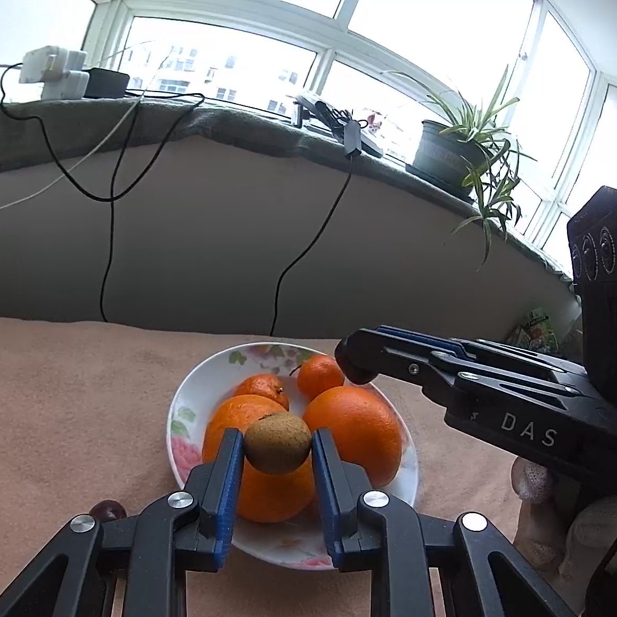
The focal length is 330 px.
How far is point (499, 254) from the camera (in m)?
0.522
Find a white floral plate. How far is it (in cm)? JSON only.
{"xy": [291, 543], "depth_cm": 16.2}
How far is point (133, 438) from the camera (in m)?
0.203
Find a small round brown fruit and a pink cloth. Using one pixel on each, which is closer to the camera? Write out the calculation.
Small round brown fruit: at (277, 442), depth ≈ 11.1 cm
Pink cloth: at (10, 469), depth ≈ 15.0 cm
Compare the depths: 11.1 < 15.0
Answer: small round brown fruit
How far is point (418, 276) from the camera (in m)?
0.508
